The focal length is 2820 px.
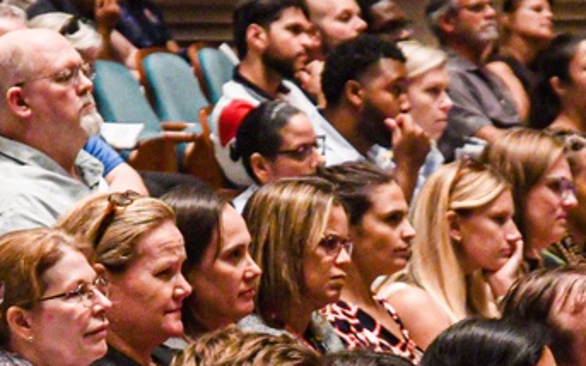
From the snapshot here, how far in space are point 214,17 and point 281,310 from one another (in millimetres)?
6731

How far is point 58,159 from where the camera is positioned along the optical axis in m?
5.68

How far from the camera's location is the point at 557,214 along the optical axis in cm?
708

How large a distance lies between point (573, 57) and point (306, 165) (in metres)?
2.34

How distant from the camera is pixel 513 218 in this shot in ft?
23.3

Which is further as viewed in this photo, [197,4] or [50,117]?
[197,4]

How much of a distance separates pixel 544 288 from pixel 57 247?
1111 millimetres

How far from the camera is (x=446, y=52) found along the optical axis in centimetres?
962

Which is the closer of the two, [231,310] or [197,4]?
[231,310]

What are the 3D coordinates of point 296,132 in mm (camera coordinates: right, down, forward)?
(8, -124, 6941)

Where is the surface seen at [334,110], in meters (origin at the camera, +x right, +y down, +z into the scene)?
(0.12, -0.21, 8.04)

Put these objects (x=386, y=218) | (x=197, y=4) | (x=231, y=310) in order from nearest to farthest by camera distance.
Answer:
(x=231, y=310) < (x=386, y=218) < (x=197, y=4)

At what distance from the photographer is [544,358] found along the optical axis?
15.0 ft

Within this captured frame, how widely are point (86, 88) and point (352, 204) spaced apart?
2.07 ft

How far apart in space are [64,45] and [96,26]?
3392 mm

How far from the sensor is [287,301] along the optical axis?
17.5 ft

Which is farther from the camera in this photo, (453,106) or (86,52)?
(453,106)

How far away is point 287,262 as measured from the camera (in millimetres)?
5365

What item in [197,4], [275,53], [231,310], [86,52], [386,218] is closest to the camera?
[231,310]

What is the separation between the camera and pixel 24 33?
577 cm

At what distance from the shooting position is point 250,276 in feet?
16.6

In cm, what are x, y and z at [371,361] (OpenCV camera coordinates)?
(12, 26, 413)

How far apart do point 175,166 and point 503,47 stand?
285 cm
